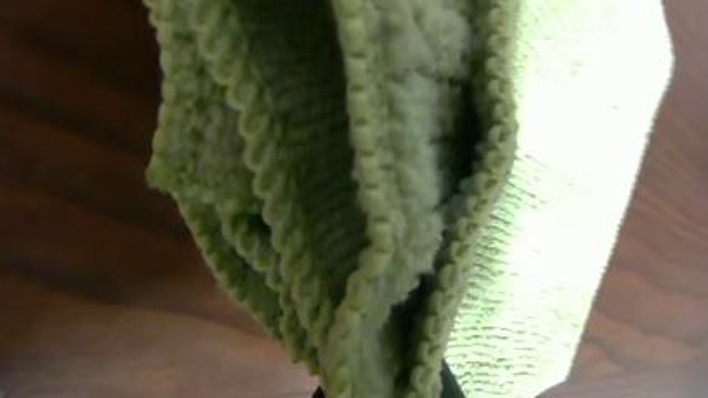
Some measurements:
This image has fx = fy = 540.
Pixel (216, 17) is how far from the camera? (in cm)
Its depth is about 6.4 cm.
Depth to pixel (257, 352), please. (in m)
Around 0.123 m.
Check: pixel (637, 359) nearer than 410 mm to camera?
yes
